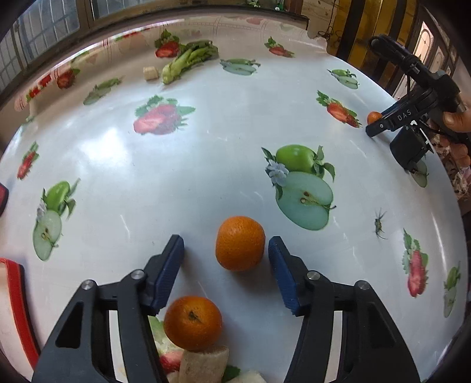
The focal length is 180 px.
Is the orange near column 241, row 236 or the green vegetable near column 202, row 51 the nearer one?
the orange
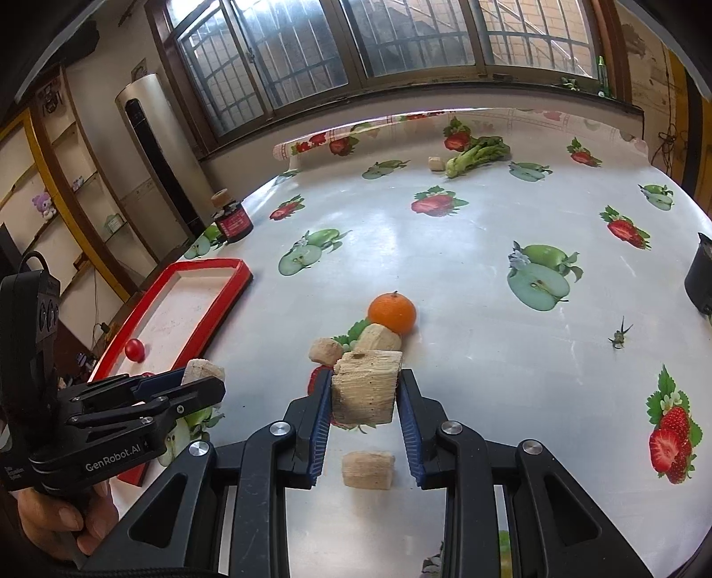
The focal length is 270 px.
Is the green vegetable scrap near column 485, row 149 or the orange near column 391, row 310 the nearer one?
the orange
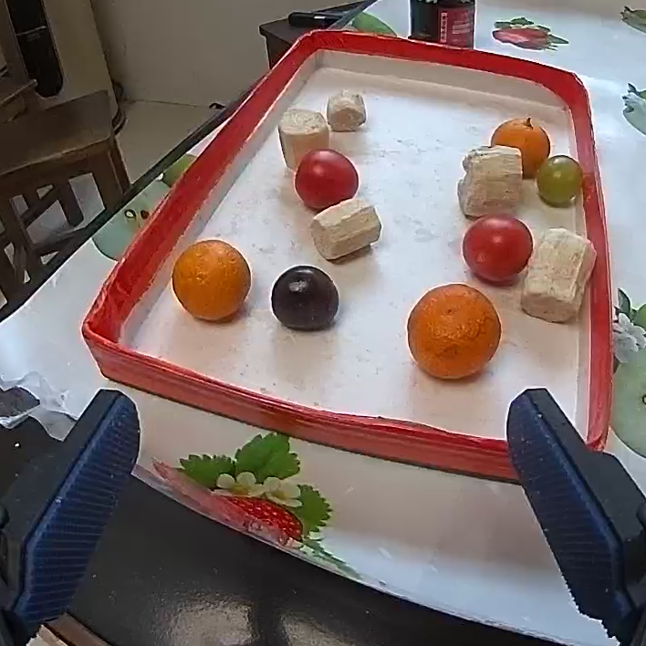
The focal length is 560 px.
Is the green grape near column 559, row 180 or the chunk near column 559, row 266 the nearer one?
the chunk
